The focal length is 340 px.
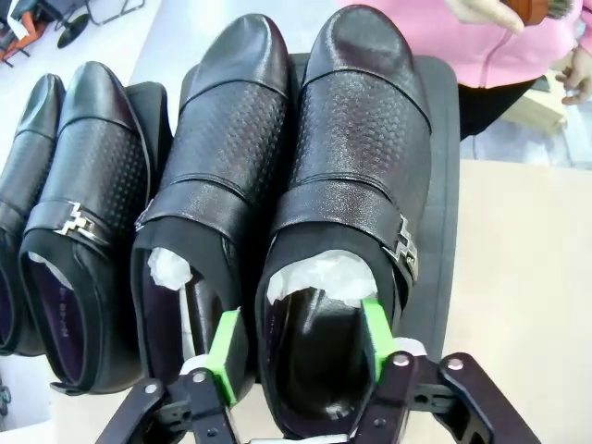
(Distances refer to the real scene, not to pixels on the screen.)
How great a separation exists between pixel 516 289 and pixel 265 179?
26.6 cm

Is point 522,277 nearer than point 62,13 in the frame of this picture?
Yes

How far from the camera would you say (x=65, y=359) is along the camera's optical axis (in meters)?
0.198

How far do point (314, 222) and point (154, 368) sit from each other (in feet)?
0.472

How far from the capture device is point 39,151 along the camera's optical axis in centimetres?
23.2

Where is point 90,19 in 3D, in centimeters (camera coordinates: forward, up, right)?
(191.1, 163.2, -162.8)

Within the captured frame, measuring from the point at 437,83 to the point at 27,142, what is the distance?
348mm

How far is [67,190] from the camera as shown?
193mm

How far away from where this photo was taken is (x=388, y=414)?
68 mm

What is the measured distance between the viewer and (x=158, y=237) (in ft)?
0.488

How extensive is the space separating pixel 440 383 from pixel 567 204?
324 mm

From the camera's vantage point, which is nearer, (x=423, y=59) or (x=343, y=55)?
(x=343, y=55)

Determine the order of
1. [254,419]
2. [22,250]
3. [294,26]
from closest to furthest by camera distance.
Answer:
[22,250] < [254,419] < [294,26]

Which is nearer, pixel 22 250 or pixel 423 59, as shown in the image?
pixel 22 250

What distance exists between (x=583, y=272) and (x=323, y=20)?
156.7 centimetres

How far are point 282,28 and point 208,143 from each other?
158.9 cm

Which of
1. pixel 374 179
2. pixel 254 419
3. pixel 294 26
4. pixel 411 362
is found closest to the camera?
pixel 411 362

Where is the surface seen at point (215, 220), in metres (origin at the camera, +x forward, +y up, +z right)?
(0.151, 0.003, -0.038)

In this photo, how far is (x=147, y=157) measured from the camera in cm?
23.8

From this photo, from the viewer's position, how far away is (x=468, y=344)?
0.902ft

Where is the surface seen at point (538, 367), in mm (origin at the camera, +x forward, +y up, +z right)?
(253, -140, 242)

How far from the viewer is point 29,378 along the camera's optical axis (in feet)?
4.666

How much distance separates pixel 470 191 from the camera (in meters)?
0.302
